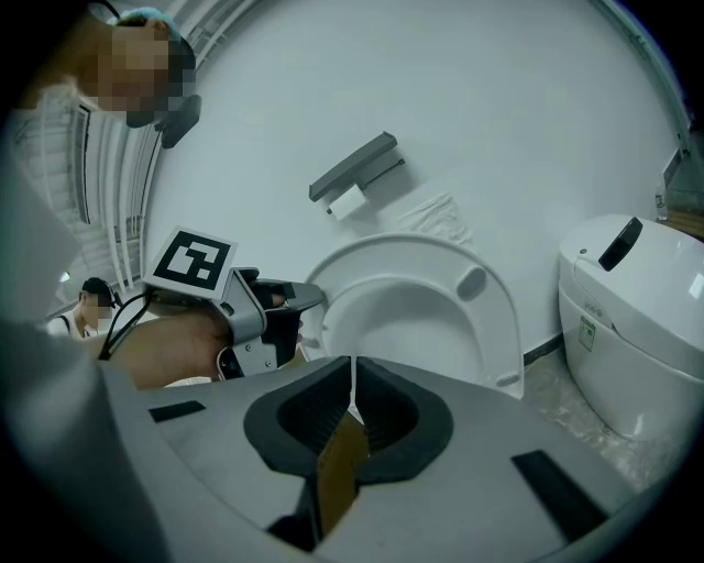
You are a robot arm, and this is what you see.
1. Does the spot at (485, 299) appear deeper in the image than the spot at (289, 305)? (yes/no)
yes
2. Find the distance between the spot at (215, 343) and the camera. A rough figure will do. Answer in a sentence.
The camera's distance to the spot at (215, 343) comes out to 11 cm.
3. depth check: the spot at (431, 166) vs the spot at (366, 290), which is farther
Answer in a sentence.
Out of the spot at (431, 166) and the spot at (366, 290), the one further from the camera is the spot at (431, 166).
